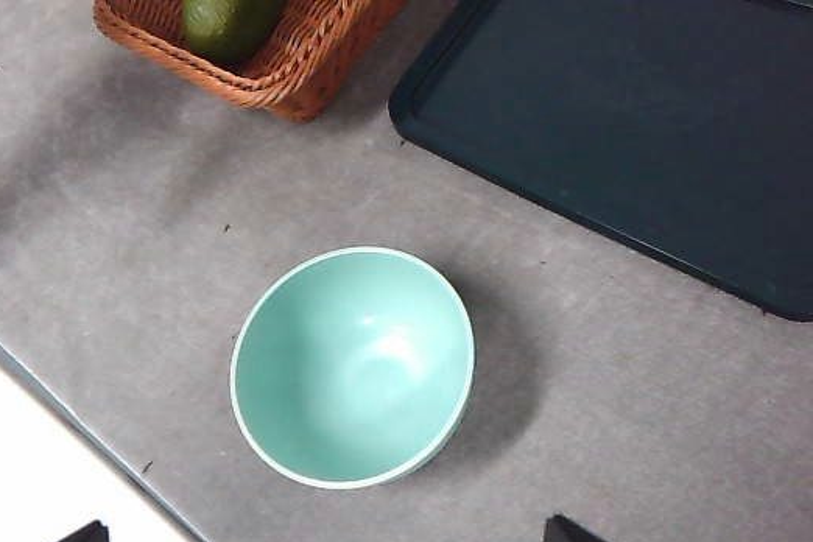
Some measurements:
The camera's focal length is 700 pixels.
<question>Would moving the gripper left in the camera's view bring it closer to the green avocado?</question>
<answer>yes</answer>
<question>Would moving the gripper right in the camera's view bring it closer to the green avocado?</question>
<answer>no</answer>
